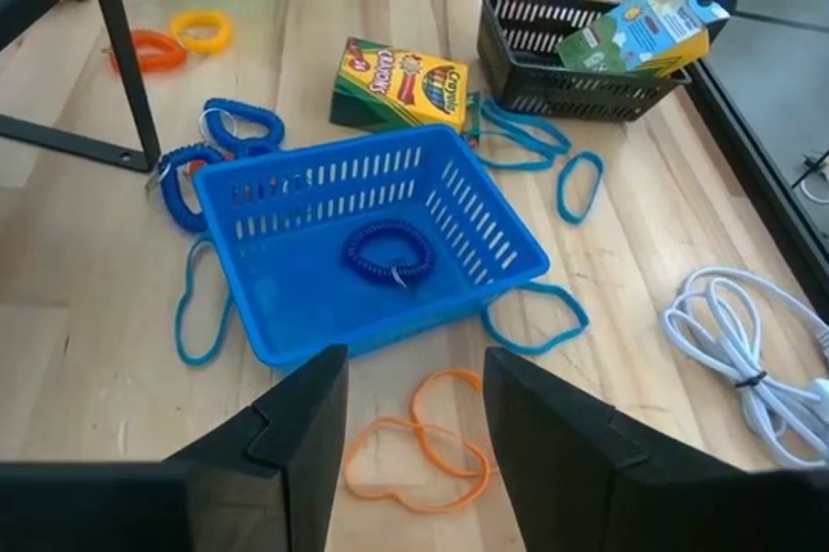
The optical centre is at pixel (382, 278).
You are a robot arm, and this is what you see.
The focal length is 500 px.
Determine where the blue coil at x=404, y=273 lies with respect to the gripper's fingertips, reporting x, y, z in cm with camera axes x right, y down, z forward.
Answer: (0.5, -2.2, 18.5)
